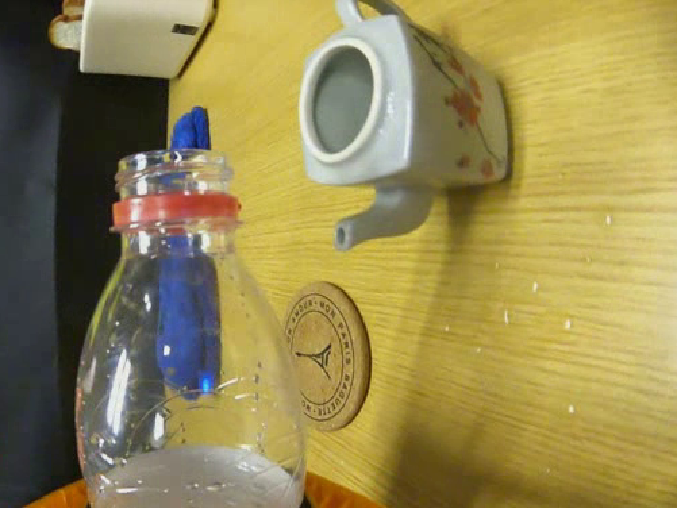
### Work out which of the spot at pixel [222, 226] and the spot at pixel [89, 184] is closer to the camera.
(A) the spot at pixel [222, 226] (B) the spot at pixel [89, 184]
A

### Please tell me the depth of the spot at pixel [142, 283] as seen from the camera.
(A) 86 mm (B) 47 mm (C) 160 mm
A

### In this photo, does the spot at pixel [187, 445] lie less than 40 mm from the point the shot was taken from?
(A) Yes (B) No
B

### Depth-wise, which is further back, the spot at pixel [566, 250] or the spot at pixel [102, 208]?
(A) the spot at pixel [566, 250] (B) the spot at pixel [102, 208]
B

